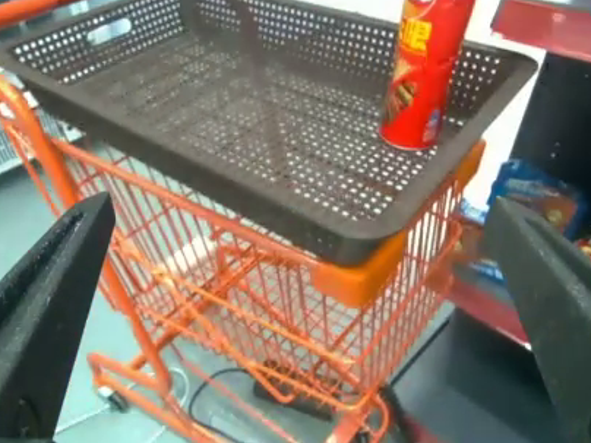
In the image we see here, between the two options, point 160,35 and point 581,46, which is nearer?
point 581,46

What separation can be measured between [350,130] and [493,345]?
760 millimetres

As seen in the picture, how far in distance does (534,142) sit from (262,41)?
480 millimetres

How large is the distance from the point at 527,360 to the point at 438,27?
0.879 meters

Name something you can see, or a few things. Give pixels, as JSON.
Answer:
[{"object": "orange wire cart", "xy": [231, 313]}]

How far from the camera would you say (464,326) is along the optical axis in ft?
3.756

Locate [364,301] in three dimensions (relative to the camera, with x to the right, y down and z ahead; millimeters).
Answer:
(58, 68, 416)

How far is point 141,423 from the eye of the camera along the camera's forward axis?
1.151 meters

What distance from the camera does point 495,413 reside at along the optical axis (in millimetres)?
1016

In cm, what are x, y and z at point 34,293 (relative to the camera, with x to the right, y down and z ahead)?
(-5.0, 1.4, 8.9)

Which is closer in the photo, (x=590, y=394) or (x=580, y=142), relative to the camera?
(x=590, y=394)

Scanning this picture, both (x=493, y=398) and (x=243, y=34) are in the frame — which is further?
(x=493, y=398)

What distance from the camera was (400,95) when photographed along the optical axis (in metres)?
0.507

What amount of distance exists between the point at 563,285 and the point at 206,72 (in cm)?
64.9

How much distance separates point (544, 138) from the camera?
0.827m

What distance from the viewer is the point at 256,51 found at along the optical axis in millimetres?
723

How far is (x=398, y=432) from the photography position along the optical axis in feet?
3.324

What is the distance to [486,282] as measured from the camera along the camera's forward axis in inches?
31.20
